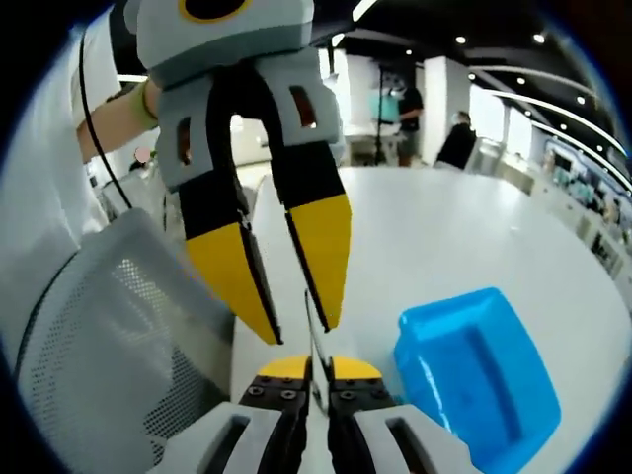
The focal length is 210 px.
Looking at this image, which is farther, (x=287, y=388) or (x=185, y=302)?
(x=185, y=302)

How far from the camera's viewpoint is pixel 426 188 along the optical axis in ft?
1.684

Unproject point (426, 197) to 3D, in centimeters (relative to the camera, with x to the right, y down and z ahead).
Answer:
(26.6, -13.6, 45.7)

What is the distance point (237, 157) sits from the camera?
3.767 metres

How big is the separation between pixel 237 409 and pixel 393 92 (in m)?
2.073

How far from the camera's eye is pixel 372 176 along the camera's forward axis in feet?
1.920

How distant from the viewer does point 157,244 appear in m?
0.154

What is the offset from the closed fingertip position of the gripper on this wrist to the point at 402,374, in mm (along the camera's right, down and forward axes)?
(68, 42, 22)

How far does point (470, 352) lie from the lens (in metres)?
0.152

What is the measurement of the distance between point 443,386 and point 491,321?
0.084 meters

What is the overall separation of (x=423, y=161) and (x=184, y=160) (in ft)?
14.921

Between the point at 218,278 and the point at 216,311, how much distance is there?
0.551 feet

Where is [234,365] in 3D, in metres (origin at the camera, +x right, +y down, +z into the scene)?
(-0.078, 0.104, 0.164)

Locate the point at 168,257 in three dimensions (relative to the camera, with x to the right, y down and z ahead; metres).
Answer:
(-0.142, 0.004, 0.163)

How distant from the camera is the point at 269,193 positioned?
1.638ft

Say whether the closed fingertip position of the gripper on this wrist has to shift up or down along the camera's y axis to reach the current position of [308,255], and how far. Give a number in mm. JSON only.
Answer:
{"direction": "up", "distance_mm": 61}

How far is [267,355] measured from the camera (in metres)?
0.175

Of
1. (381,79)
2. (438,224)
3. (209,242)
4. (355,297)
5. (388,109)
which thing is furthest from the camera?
(388,109)

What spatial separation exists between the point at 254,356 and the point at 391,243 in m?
0.246

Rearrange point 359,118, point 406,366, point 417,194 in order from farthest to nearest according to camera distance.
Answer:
point 359,118 → point 417,194 → point 406,366

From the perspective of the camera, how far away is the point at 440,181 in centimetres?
57.7

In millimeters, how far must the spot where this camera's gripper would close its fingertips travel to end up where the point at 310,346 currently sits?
60

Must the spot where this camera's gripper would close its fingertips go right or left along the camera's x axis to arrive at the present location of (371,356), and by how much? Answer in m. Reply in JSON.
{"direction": "right", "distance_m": 0.044}

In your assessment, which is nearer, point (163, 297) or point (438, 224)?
point (163, 297)

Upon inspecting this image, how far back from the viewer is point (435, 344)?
0.545 ft

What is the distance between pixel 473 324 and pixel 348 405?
19.5 cm

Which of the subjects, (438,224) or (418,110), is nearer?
(438,224)
